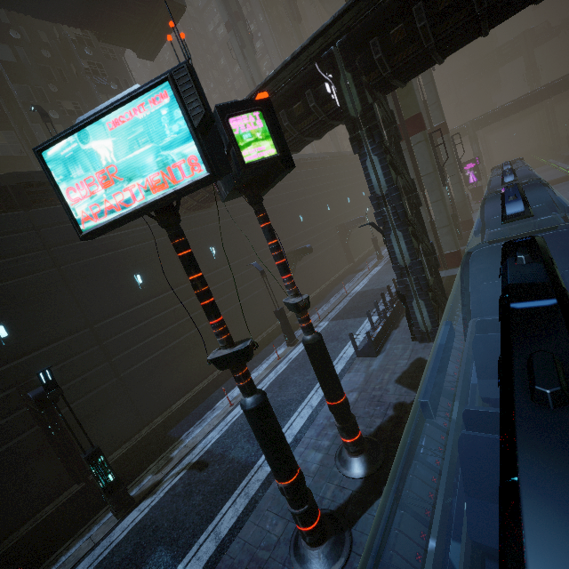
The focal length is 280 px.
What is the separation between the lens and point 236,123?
17.7ft

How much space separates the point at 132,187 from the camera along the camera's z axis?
4.39 m

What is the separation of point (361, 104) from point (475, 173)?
38.2 meters

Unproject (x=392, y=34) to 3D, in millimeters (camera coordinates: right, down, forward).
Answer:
(3331, -7718, 8773)

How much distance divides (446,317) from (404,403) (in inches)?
151

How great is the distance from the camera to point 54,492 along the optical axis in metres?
12.1

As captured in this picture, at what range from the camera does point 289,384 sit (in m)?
13.4

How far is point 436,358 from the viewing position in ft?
12.5

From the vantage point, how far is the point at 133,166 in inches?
170

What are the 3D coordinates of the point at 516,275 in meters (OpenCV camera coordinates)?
(2.90, -0.12, 3.55)

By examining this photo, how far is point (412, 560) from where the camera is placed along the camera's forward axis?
16.5 feet

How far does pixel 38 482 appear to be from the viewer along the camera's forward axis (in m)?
11.8

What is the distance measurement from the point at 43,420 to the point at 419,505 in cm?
1361

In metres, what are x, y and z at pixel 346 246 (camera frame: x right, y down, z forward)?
(7.41, -4.53, 34.12)

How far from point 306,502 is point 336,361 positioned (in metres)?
8.10

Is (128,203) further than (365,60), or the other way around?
(365,60)

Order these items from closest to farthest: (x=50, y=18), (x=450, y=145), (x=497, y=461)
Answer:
(x=497, y=461), (x=50, y=18), (x=450, y=145)

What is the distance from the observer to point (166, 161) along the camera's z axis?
4238 mm

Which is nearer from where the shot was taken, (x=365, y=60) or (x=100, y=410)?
(x=365, y=60)

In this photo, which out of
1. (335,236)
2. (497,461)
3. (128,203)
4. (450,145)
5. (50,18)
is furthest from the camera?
(335,236)

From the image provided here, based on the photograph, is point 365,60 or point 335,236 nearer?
point 365,60

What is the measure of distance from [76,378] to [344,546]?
1323 cm

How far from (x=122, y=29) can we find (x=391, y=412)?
107ft
